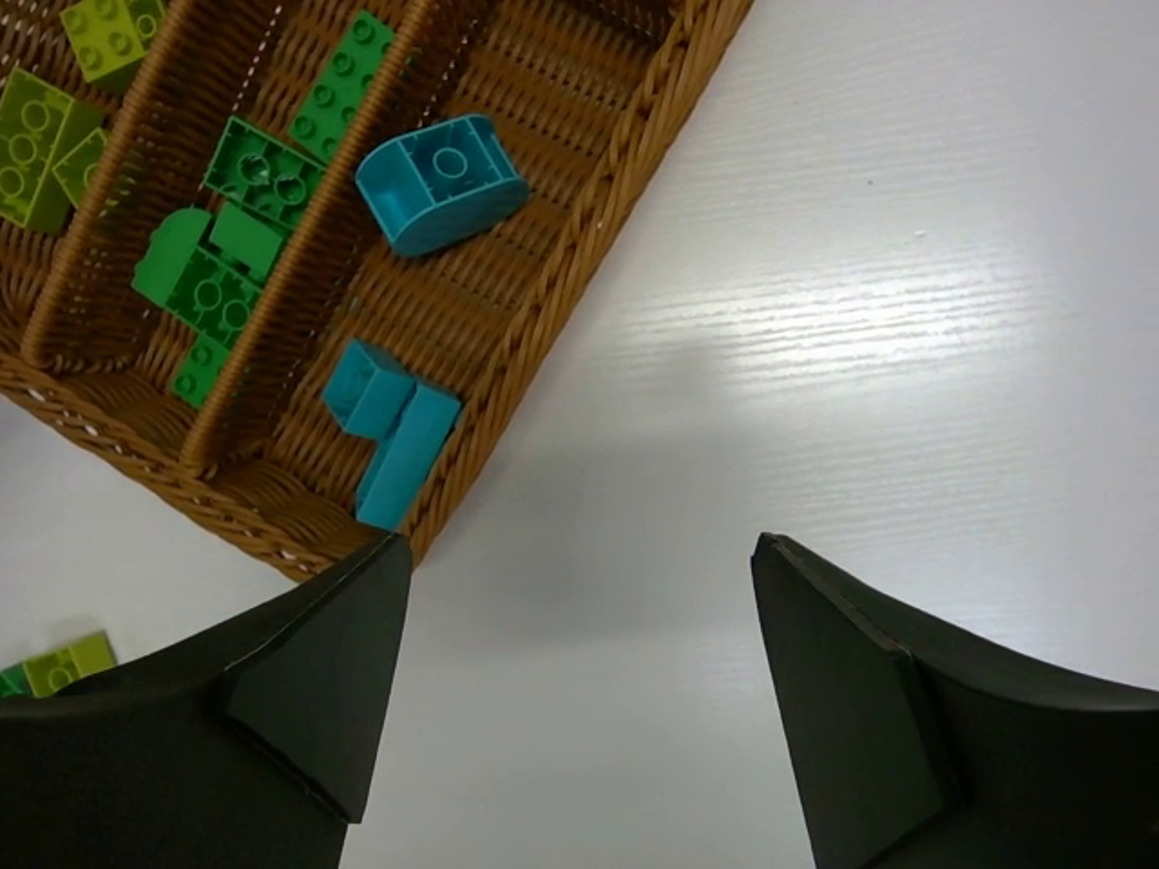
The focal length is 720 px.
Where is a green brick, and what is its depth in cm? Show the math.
Location: (46, 122)
Opposite edges: (11, 219), (58, 91)
Size in pixels = √((58 - 11)² + (219 - 91)²) = 136 px
Actual size ≈ 6.2 cm
Depth = focal length · actual size / size in pixels = 720 · 6.2 / 136 = 32.8 cm
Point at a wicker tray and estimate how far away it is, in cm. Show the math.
Location: (589, 85)
Opposite edges: (144, 69), (568, 316)
Size in pixels = √((568 - 144)² + (316 - 69)²) = 491 px
Actual size ≈ 19.5 cm
Depth = focal length · actual size / size in pixels = 720 · 19.5 / 491 = 28.6 cm
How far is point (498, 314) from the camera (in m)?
0.321
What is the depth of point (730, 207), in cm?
30.9
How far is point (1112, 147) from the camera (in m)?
0.286
